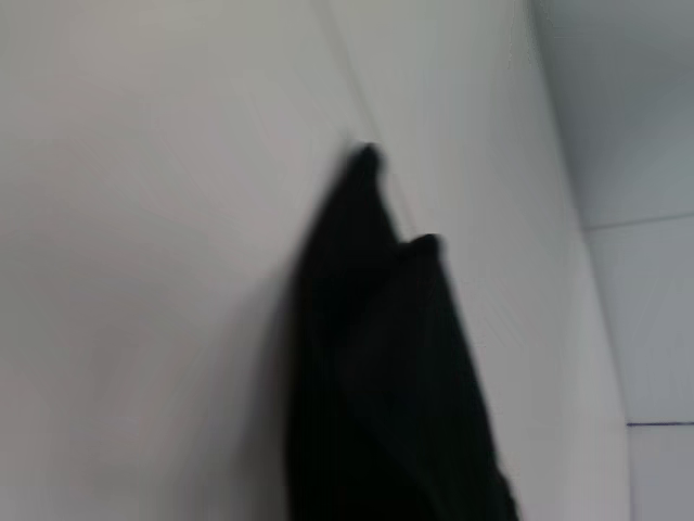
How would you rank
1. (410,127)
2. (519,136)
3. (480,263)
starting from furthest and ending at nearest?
(519,136)
(480,263)
(410,127)

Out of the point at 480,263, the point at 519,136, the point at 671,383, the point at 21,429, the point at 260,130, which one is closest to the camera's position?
the point at 21,429

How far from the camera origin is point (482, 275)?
1.471 ft

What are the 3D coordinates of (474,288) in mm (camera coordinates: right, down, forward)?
(87, 15, 428)

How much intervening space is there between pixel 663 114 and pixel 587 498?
48.0 centimetres

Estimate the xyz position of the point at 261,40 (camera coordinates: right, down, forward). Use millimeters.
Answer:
(-28, -80, 237)

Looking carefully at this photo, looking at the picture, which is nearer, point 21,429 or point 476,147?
point 21,429

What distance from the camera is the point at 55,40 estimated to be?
0.153m

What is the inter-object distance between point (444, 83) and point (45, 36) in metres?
0.324

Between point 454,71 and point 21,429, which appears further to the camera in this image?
point 454,71

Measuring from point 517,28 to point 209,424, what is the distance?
0.651 m

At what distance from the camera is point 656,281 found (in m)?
0.968

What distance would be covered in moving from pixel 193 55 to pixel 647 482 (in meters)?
1.068

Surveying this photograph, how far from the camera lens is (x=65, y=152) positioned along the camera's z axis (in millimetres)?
151

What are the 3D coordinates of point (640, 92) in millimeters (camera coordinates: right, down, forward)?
(374, -214, 830)

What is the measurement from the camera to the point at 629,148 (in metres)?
0.872

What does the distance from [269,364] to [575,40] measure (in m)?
0.747

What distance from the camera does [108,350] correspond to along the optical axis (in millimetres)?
153

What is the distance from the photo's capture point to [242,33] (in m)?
0.226

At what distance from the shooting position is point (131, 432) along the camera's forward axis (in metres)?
0.156

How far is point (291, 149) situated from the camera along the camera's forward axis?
24.4 cm

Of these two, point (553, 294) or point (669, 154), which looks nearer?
point (553, 294)

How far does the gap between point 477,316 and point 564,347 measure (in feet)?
0.978
